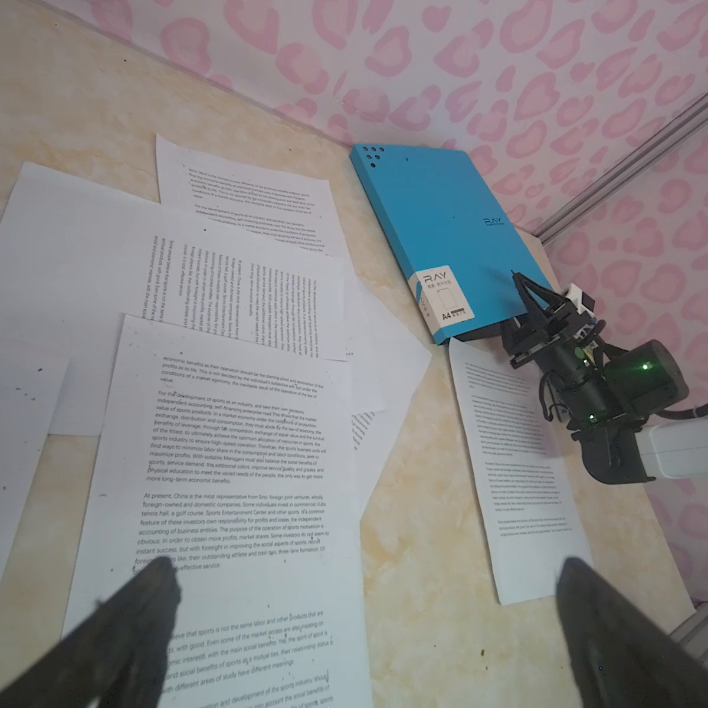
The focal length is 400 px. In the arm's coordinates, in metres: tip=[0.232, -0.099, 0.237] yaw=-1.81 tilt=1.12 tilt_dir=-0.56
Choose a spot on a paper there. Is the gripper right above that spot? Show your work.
Paper there: at (222, 463)
Spot straight below the gripper: (161, 608)
Gap right in the image: about 0.022 m
Gap up in the image: about 0.092 m
Image right, in the arm's axes = (cos(yaw), sin(yaw)) = (cos(-1.81), sin(-1.81)) = (-0.237, -0.972)
Image up, in the arm's axes = (-sin(yaw), cos(yaw)) = (0.972, -0.237)
Move = gap right * image right + gap up * image up = 0.022 * (-0.237, -0.972) + 0.092 * (0.972, -0.237) = (0.084, -0.043) m
Goal = tip + move = (0.232, -0.099) + (0.084, -0.043) = (0.316, -0.142) m
Distance to move = sqrt(0.084^2 + (-0.043)^2) = 0.094 m
Lined up (within 0.02 m)? 0.094 >= 0.02, so no
